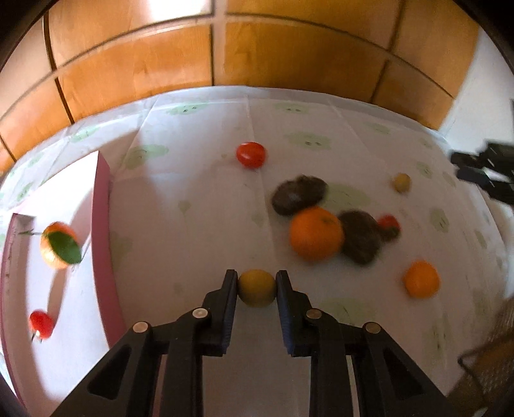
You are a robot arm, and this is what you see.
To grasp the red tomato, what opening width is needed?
~3.0 cm
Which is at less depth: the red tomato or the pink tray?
The pink tray
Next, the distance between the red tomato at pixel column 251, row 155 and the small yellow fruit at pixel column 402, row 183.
~19.1 cm
